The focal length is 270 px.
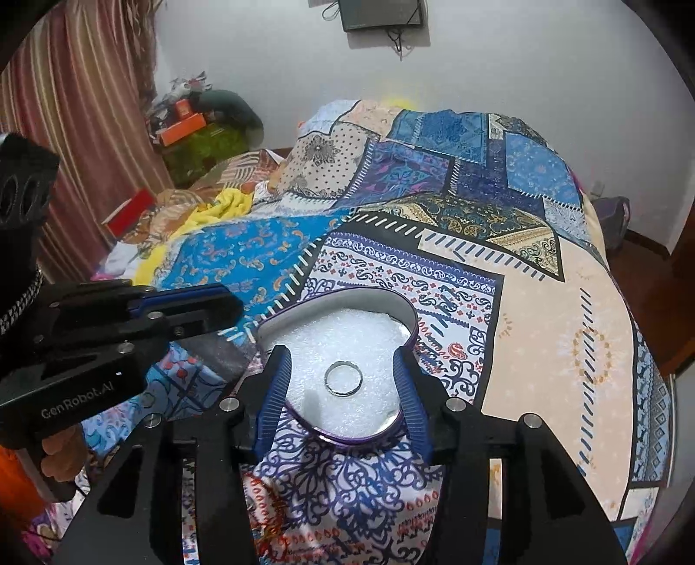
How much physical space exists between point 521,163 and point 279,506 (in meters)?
0.72

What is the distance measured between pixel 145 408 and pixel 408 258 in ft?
0.88

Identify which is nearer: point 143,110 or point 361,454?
point 361,454

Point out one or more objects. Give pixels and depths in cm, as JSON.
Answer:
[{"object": "box", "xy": [407, 320], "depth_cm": 16.4}, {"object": "bed", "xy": [543, 313], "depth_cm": 18.1}]

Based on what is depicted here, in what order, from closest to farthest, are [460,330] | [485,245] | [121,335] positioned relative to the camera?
[121,335], [460,330], [485,245]

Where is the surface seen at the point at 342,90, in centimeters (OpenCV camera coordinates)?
(1.8, -107.7, 118.0)

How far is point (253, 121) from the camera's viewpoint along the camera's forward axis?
1430 millimetres

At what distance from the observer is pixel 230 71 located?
122.5 cm

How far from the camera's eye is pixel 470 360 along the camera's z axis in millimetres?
166

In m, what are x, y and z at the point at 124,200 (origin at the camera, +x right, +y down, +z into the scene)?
(-1.439, -0.584, 1.298)

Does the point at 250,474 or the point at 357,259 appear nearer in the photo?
the point at 250,474

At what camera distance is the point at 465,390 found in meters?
0.15

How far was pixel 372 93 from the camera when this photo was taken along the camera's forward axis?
1.14m

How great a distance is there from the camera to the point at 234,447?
62 mm

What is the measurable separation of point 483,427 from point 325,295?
0.431ft

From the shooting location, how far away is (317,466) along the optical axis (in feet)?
0.42

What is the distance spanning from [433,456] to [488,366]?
0.13 meters

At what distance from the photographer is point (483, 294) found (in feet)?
0.66
